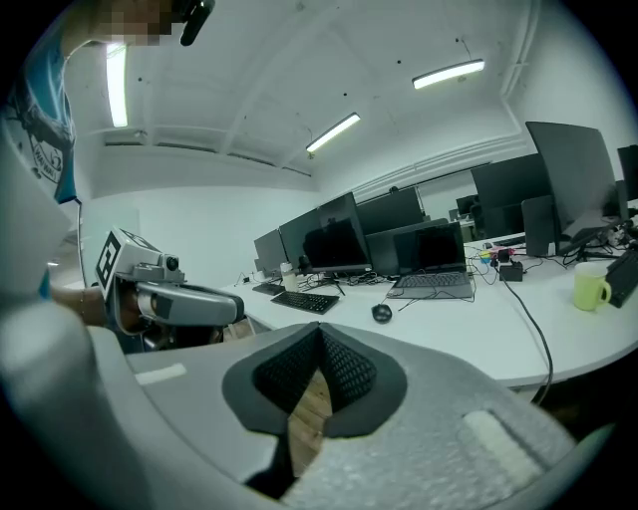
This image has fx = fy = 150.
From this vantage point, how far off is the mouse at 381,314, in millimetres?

approximately 419 millimetres

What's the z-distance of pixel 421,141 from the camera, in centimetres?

approximately 220.1 centimetres

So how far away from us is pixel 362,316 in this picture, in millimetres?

approximately 476 millimetres

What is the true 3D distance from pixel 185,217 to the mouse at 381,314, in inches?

approximately 109.7 inches

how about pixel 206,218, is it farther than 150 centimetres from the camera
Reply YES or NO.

YES

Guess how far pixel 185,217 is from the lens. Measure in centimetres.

approximately 187.7 centimetres

